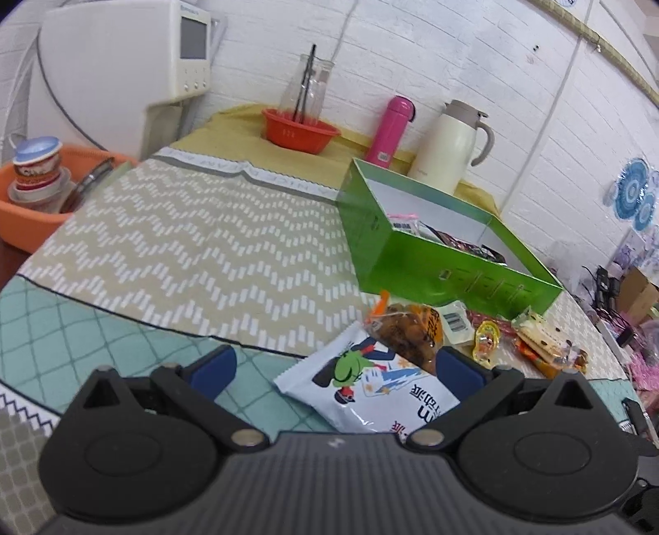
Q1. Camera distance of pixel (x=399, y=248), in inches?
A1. 10.2 inches.

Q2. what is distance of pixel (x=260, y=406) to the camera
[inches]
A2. 6.3 inches.

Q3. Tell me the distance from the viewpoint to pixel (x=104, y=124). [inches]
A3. 17.3 inches.

